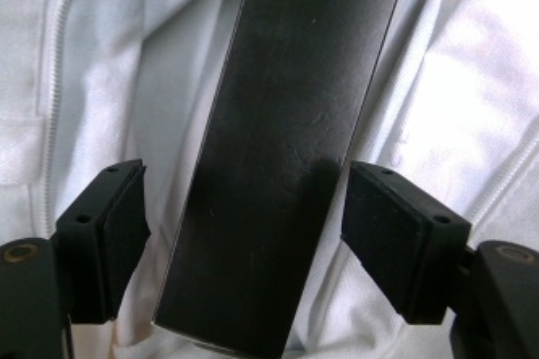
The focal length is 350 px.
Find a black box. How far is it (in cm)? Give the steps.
Pixel: (284, 154)
Endpoints: (202, 141), (337, 181)
Size in the image = √((337 − 202)² + (181 − 141)²) = 141 px
Actual size ≈ 4.7 cm
Depth = focal length × actual size / size in the image = 350 × 4.7 / 141 = 11.7 cm
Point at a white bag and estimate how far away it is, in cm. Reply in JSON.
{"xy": [462, 96], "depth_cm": 14.3}
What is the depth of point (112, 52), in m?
0.14
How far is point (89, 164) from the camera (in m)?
0.14
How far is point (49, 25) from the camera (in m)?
0.12
